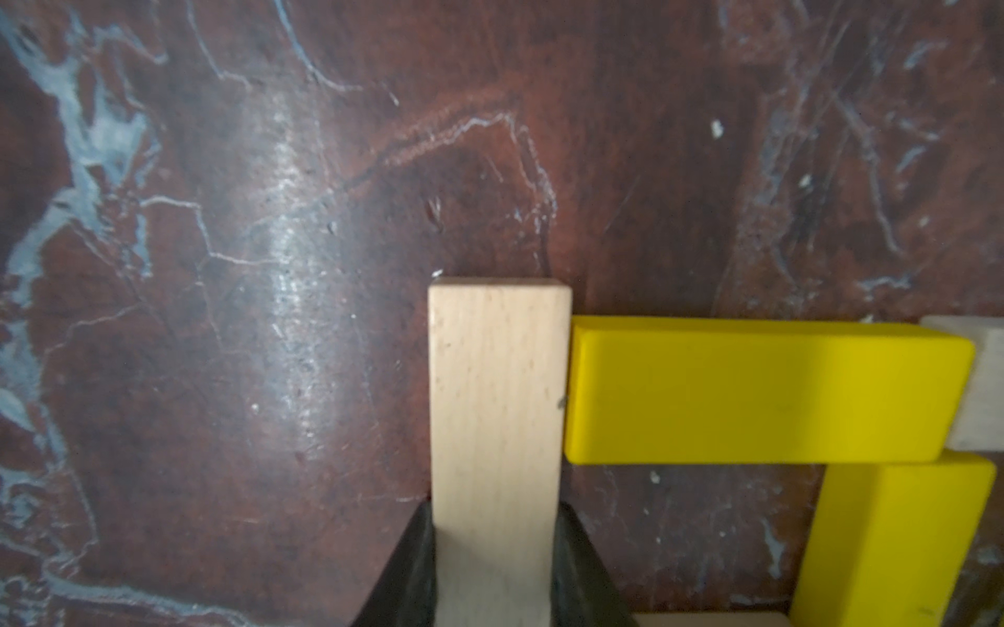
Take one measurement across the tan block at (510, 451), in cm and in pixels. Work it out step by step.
Real span ≈ 2.9 cm
Endpoints: (430, 451), (561, 451)
Apparent span = 561 - 430 = 131 px
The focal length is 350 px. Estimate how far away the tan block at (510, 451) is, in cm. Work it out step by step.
Depth = focal length × real span / apparent span = 350 × 2.9 / 131 = 7.7 cm
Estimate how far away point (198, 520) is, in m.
0.094
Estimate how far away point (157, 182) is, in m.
0.076
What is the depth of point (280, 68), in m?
0.073
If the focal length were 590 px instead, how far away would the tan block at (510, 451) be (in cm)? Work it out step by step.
Depth = focal length × real span / apparent span = 590 × 2.9 / 131 = 13.1 cm
